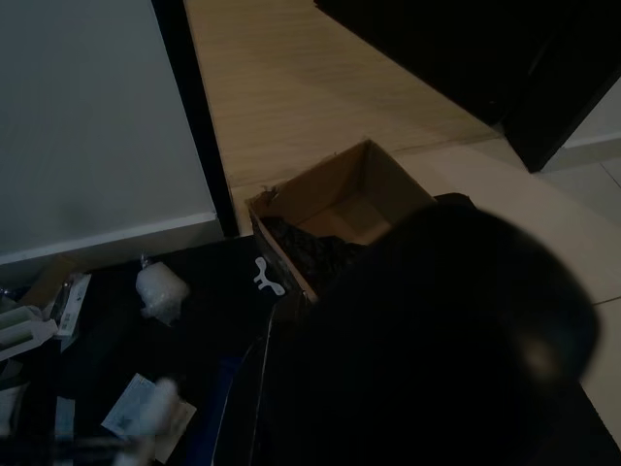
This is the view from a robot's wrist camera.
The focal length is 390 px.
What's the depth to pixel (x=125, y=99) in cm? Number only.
45.6
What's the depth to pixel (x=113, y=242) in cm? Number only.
64.3
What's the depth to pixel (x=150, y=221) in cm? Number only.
64.7
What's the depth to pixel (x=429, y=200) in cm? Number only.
63.4
